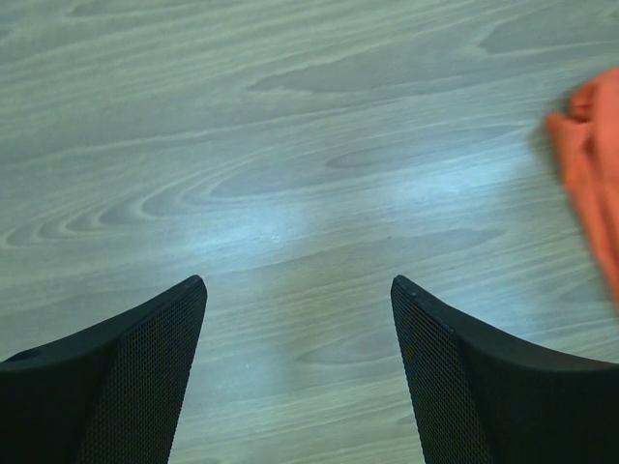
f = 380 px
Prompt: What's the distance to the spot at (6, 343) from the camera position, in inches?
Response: 12.0 in

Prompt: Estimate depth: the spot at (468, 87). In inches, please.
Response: 11.9 in

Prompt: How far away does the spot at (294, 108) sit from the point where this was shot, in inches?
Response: 11.9 in

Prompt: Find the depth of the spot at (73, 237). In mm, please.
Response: 303 mm

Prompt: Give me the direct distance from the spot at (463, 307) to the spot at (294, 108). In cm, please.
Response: 20.9 cm

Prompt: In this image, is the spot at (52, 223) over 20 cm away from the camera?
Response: Yes

